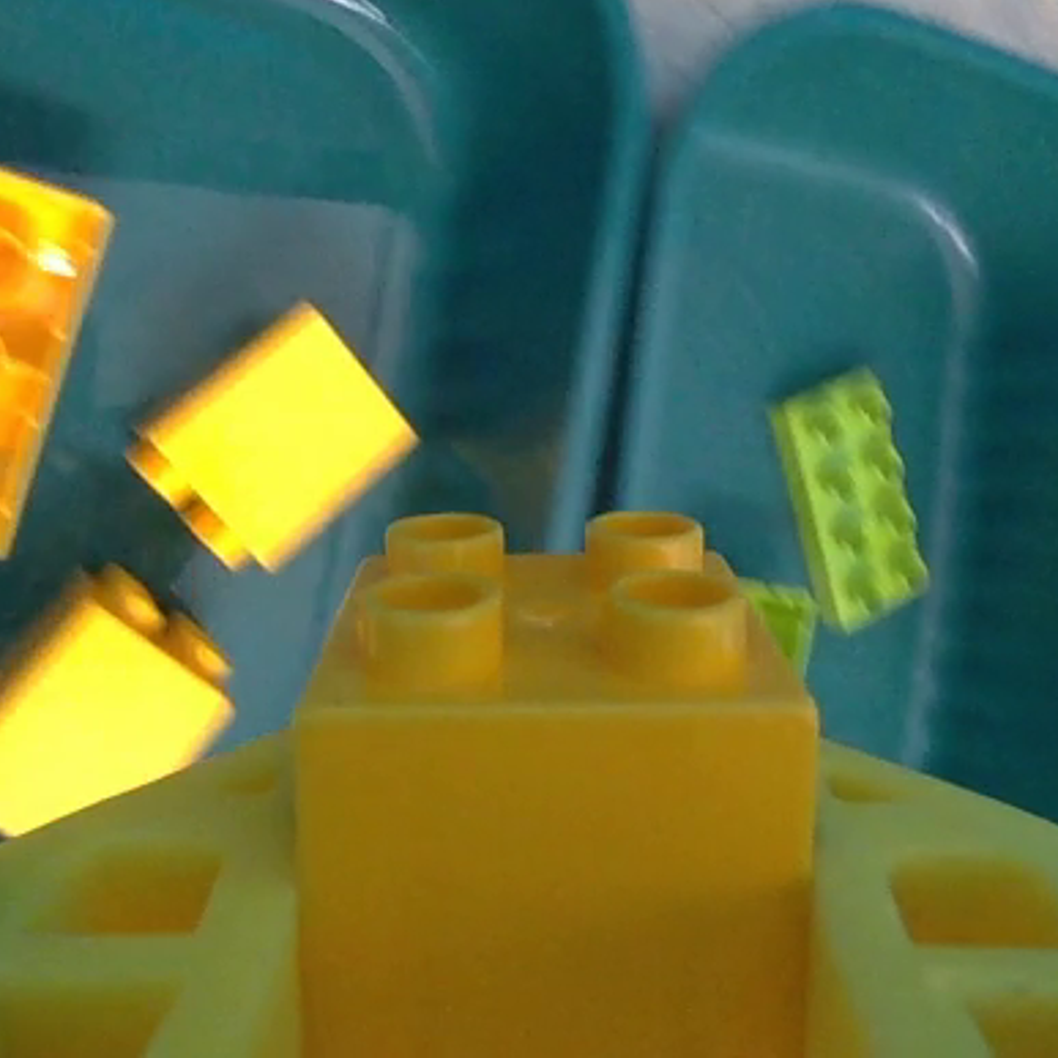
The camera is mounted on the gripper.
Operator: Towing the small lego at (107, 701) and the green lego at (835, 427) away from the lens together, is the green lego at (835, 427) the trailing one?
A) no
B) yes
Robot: A)
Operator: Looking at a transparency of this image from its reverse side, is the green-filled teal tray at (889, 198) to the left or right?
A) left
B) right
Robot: A)
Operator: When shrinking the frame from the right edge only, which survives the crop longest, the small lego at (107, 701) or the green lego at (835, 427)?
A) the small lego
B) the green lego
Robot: A)
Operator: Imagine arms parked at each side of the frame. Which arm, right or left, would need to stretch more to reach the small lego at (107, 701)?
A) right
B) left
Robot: A)
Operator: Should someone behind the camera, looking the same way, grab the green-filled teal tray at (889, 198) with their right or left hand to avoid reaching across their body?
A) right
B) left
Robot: A)
